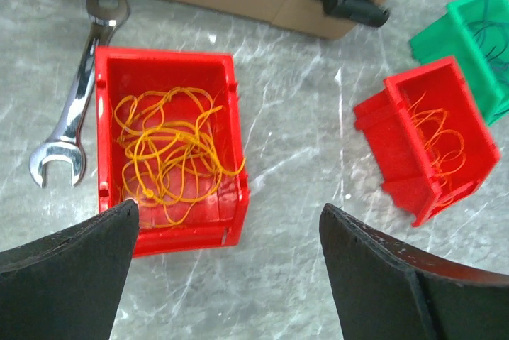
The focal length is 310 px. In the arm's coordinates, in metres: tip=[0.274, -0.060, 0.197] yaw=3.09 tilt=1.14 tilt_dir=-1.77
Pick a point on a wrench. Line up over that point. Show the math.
Wrench: at (59, 147)
Going straight down, the gripper lands at: (185, 224)
Gap right in the picture ≈ -0.123 m
Gap up in the picture ≈ 0.070 m
Picture right, in the arm's axes = (cos(yaw), sin(yaw)) = (cos(3.09), sin(3.09)) = (-0.999, 0.052)
Picture up, in the arm's axes = (-sin(yaw), cos(yaw)) = (-0.052, -0.999)
Move = gap right × picture right + gap up × picture up = -0.123 × (-0.999, 0.052) + 0.070 × (-0.052, -0.999) = (0.119, -0.076) m
New position = tip + move = (0.274, -0.060) + (0.119, -0.076) = (0.393, -0.136) m
Distance to move = √(0.119² + (-0.076)²) = 0.141 m
Lined up before the move (within 0.02 m)? 0.141 ≥ 0.02, so no
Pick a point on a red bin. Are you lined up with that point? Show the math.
Red bin: at (424, 187)
Going straight down, the gripper lands at: (185, 224)
Gap right in the picture ≈ 0.261 m
Gap up in the picture ≈ 0.047 m
Picture right, in the arm's axes = (cos(yaw), sin(yaw)) = (cos(3.09), sin(3.09)) = (-0.999, 0.052)
Picture up, in the arm's axes = (-sin(yaw), cos(yaw)) = (-0.052, -0.999)
Move = gap right × picture right + gap up × picture up = 0.261 × (-0.999, 0.052) + 0.047 × (-0.052, -0.999) = (-0.263, -0.033) m
New position = tip + move = (0.274, -0.060) + (-0.263, -0.033) = (0.011, -0.093) m
Distance to move = √((-0.263)² + (-0.033)²) = 0.265 m
Lined up (within 0.02 m)? 0.265 ≥ 0.02, so no
